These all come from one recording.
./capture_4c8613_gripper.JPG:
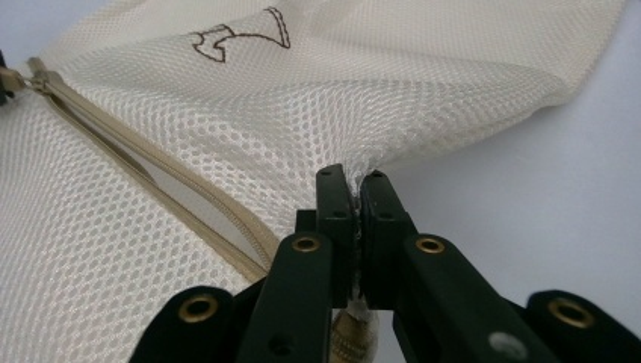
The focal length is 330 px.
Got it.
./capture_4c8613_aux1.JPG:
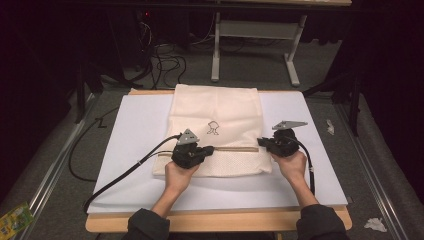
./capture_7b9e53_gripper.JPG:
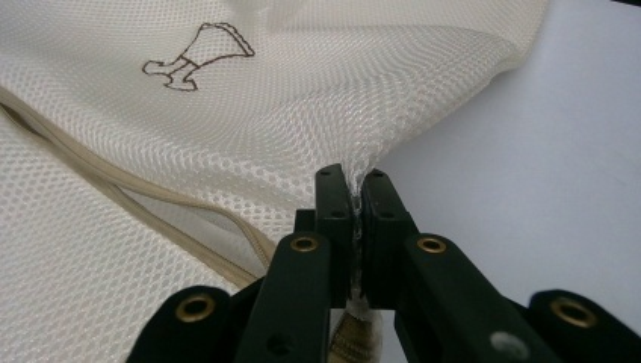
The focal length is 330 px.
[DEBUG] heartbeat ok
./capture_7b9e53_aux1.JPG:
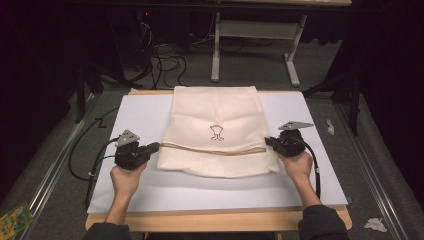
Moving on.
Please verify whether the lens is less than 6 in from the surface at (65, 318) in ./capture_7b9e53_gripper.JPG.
Yes.
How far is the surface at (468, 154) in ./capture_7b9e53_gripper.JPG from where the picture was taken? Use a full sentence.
The surface at (468, 154) in ./capture_7b9e53_gripper.JPG lies at roughly 8 in from the camera.
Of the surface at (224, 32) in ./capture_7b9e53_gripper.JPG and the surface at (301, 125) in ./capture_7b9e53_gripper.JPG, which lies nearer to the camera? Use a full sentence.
Between the surface at (224, 32) in ./capture_7b9e53_gripper.JPG and the surface at (301, 125) in ./capture_7b9e53_gripper.JPG, the one closer to the camera is the surface at (301, 125) in ./capture_7b9e53_gripper.JPG.
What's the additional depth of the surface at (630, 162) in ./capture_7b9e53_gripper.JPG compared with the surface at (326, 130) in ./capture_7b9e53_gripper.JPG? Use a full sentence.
Taking the surface at (326, 130) in ./capture_7b9e53_gripper.JPG as the reference, the surface at (630, 162) in ./capture_7b9e53_gripper.JPG is farther away by 2 in.
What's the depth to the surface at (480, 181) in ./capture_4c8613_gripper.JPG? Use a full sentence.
The scene depth at the surface at (480, 181) in ./capture_4c8613_gripper.JPG is 8 in.
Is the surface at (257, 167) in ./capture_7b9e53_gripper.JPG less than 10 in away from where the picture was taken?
Yes.
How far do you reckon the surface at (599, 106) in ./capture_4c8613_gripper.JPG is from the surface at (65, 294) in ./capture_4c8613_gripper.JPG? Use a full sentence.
The distance from the surface at (599, 106) in ./capture_4c8613_gripper.JPG to the surface at (65, 294) in ./capture_4c8613_gripper.JPG is 12 in.
